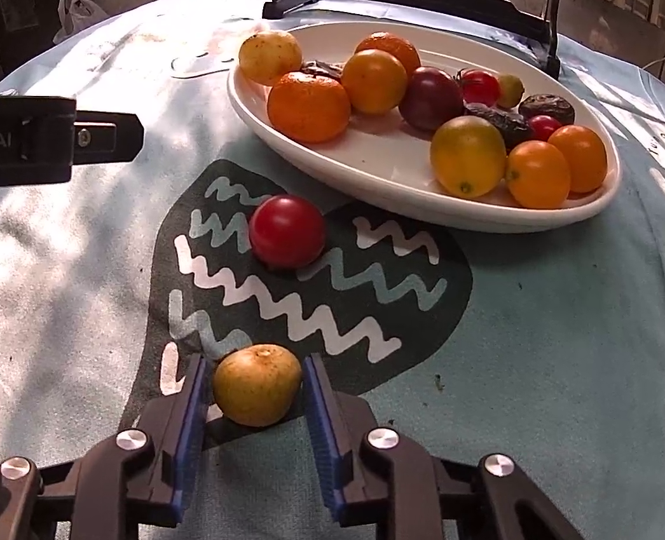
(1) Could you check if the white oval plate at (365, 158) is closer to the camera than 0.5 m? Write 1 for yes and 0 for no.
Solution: 1
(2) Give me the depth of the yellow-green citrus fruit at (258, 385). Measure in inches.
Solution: About 4.3 in from the camera.
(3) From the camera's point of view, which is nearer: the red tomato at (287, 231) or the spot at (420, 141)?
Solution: The nearer one is the red tomato at (287, 231).
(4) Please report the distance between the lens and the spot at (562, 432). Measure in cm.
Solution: Around 12.0 cm.
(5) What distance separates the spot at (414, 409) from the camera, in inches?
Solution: Around 5.0 in.
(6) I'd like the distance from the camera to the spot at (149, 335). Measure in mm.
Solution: About 139 mm from the camera.
